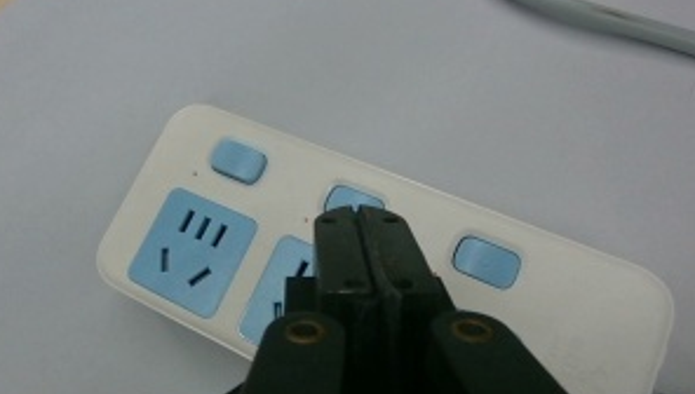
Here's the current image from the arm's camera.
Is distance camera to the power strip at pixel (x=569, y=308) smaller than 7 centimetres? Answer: No.
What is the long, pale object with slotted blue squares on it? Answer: A power strip
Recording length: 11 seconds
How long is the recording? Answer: 11 seconds
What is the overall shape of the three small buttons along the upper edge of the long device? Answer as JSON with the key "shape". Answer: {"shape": "rounded rectangle"}
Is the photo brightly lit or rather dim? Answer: Rather dim
